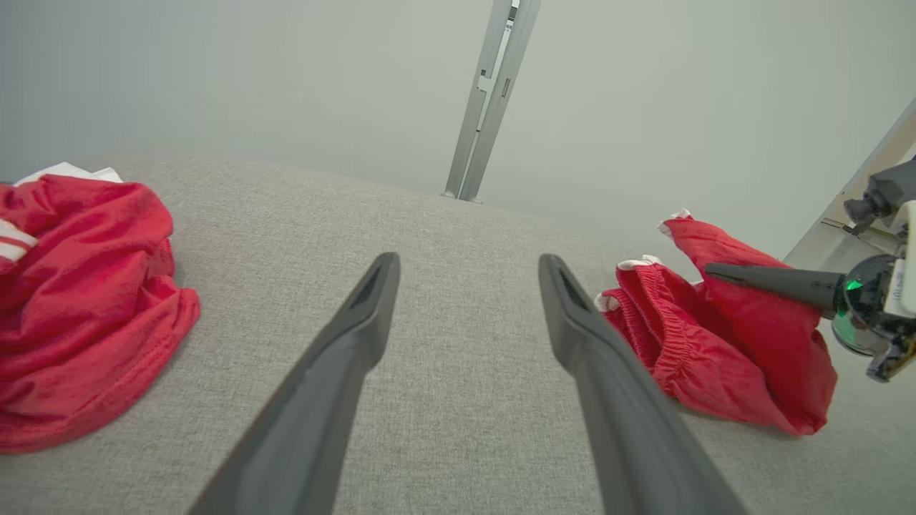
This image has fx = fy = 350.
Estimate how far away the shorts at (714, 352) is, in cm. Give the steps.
Physical size ≈ 13.0 cm
Edges: (686, 406), (768, 255)
Size in pixels = sqrt((768 - 686)^2 + (406 - 255)^2) = 172 px
Depth = focal length * physical size / size in pixels = 350 * 13.0 / 172 = 26.5 cm
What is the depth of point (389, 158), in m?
0.75
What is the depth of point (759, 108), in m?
0.75
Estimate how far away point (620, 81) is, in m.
0.70
